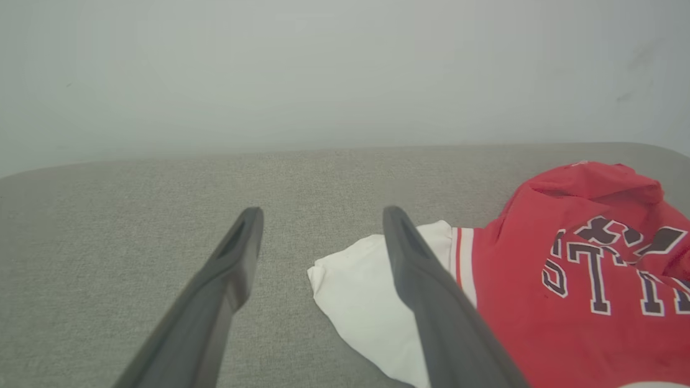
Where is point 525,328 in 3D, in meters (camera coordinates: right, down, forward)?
(0.130, 0.098, 0.220)

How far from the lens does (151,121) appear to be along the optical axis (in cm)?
49.5

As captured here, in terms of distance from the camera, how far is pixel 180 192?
32.8cm

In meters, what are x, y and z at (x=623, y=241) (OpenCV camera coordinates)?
(0.265, 0.046, 0.287)

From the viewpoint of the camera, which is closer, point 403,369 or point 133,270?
point 403,369

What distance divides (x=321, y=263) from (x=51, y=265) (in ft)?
0.76

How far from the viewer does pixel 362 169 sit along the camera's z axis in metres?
0.39

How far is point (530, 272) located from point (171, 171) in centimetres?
39.5

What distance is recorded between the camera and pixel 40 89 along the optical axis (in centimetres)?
43.1

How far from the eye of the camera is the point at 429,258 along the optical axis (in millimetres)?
81

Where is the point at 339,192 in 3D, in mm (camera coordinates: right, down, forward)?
(-7, -2, 343)

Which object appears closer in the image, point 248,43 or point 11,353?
point 11,353

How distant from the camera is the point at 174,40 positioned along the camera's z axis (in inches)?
16.84

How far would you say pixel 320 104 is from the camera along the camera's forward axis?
0.53 m

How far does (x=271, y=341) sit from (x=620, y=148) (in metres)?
0.61

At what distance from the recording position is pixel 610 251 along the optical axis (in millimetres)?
279

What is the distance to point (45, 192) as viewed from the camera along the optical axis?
0.32 metres

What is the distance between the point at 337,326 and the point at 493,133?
57.6cm

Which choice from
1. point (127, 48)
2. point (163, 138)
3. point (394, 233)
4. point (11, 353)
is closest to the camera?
point (394, 233)

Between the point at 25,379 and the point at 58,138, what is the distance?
471 mm

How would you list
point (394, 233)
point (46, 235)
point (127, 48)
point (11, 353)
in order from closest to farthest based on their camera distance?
point (394, 233) < point (11, 353) < point (46, 235) < point (127, 48)

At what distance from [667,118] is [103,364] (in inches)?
43.70

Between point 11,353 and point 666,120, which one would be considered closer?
point 11,353
